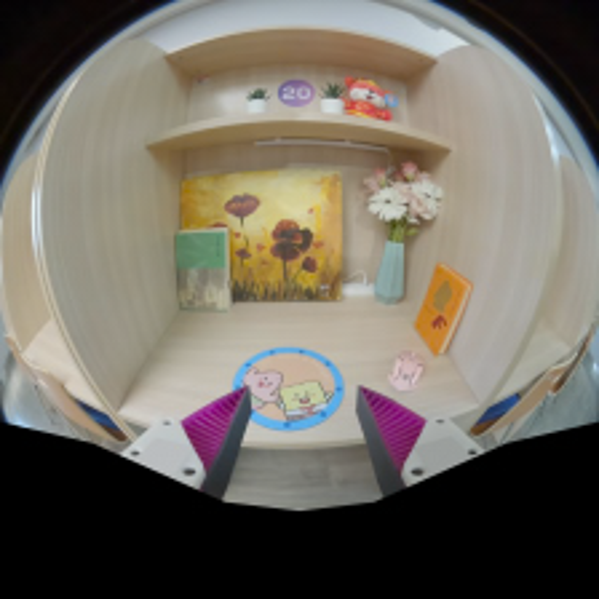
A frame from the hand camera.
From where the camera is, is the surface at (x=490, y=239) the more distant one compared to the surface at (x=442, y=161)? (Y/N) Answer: N
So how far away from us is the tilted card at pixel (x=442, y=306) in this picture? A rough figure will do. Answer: approx. 47 centimetres
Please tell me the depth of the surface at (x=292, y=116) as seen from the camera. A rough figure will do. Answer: approx. 38 centimetres
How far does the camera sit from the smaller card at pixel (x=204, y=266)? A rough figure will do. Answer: approx. 64 centimetres
